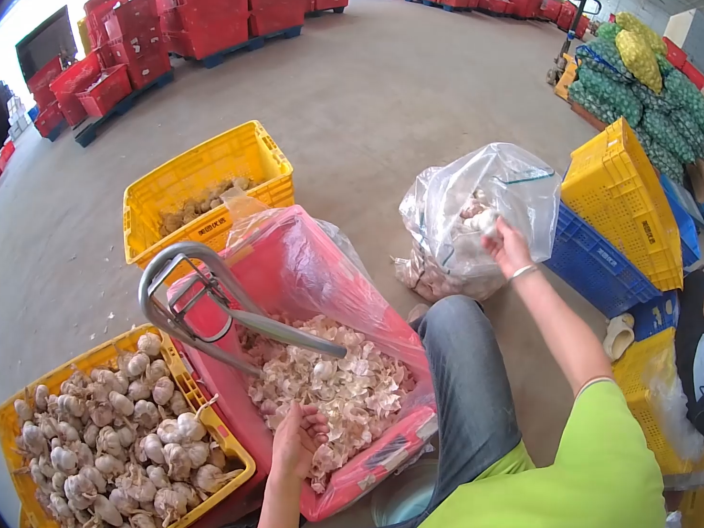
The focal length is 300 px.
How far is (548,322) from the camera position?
358 millimetres

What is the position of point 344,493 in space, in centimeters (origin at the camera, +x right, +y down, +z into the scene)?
(-2.5, 42.5, 42.4)

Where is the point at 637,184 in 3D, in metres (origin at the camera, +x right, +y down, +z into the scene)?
(0.830, -0.239, 0.528)

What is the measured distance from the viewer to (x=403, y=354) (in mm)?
698

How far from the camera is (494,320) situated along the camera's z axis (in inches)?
37.28

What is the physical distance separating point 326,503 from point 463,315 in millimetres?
428

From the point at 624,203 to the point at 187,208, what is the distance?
160.6cm

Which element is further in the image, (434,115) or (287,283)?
(434,115)

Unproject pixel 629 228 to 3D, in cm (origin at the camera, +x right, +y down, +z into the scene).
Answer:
(90.6, -12.1, 63.8)

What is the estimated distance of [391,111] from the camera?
60.12 inches

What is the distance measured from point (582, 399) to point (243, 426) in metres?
0.586

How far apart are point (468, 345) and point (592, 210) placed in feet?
2.496

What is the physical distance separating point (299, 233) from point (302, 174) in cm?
70.8

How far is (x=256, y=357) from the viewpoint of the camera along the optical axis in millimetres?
796

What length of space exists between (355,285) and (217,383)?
378 millimetres

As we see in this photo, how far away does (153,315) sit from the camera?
1.009 feet

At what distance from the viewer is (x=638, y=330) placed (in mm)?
801

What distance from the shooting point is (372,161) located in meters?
1.364

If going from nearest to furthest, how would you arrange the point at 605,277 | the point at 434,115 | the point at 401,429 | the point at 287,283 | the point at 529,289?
the point at 529,289 < the point at 401,429 < the point at 287,283 < the point at 605,277 < the point at 434,115

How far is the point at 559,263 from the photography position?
96.5cm

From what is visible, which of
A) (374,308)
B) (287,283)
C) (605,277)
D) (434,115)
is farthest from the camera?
(434,115)

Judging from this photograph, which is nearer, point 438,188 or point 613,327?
point 438,188

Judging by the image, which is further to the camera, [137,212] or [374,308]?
[137,212]
